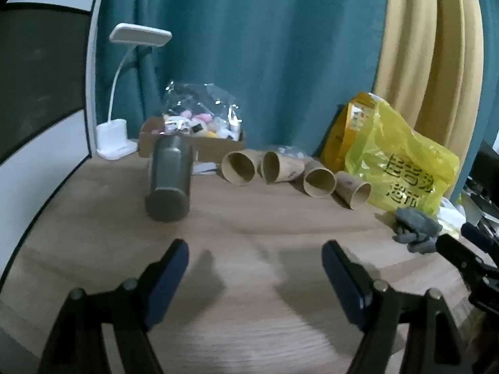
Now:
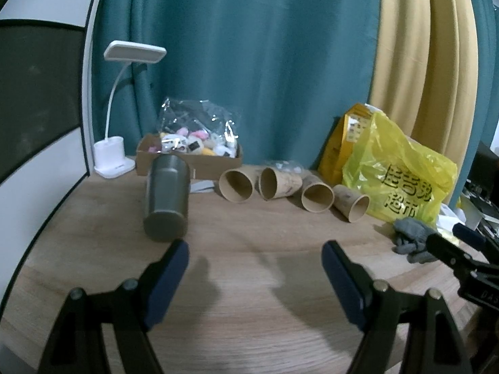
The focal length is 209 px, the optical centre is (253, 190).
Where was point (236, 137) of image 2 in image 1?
[240, 121]
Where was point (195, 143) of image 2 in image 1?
[199, 126]
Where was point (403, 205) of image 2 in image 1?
[404, 195]
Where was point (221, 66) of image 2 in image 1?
[227, 51]
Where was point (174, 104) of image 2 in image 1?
[178, 87]
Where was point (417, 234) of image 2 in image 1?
[418, 224]
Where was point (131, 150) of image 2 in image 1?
[134, 134]
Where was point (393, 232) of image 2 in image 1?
[394, 221]
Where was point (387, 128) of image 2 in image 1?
[390, 118]
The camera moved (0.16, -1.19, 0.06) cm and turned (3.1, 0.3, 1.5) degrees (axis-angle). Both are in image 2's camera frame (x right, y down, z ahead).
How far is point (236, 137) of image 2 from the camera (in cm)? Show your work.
In image 1: (240, 121)
Lens distortion: small
Without the rotation = (240, 121) rotated by (-3.1, -0.3, -1.5) degrees = (237, 134)
Disparity in y = 134 − 137 = -3 px, too small to triangulate
Depth by eye ≈ 54.3 cm
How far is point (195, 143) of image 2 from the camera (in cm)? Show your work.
In image 1: (199, 126)
Lens distortion: small
Without the rotation = (199, 126) rotated by (-3.1, -0.3, -1.5) degrees = (197, 140)
Disparity in y = 140 − 143 = -3 px, too small to triangulate
Depth by eye ≈ 45.5 cm
